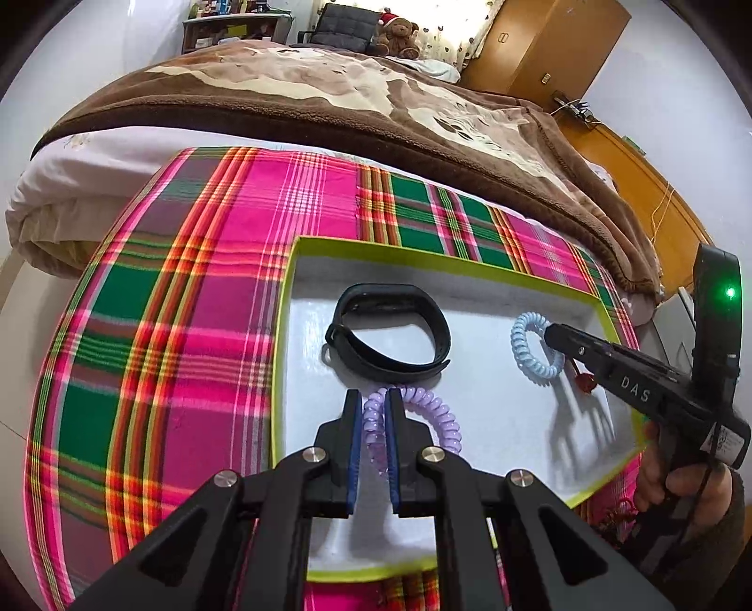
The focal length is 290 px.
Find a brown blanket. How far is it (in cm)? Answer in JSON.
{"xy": [499, 149], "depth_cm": 68.2}
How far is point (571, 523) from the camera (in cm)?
4.3
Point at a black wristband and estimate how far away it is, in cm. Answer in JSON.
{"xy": [369, 364], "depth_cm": 13.8}
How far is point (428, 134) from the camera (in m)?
0.473
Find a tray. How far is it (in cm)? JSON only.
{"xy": [575, 440], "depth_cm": 16.3}
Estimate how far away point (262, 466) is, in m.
0.107
